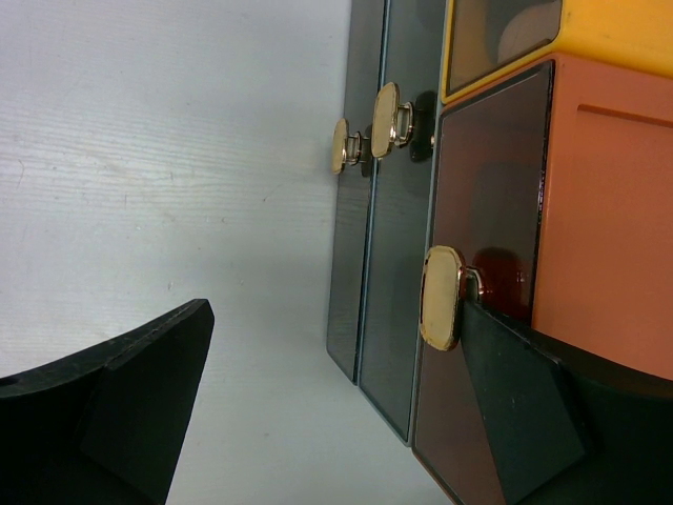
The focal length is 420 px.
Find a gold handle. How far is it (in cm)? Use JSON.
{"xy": [442, 298], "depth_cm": 15.6}
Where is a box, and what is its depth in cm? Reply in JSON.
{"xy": [610, 189], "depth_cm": 13.3}
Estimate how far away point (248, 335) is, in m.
0.335
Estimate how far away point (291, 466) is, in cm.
35.4
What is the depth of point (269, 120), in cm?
32.5
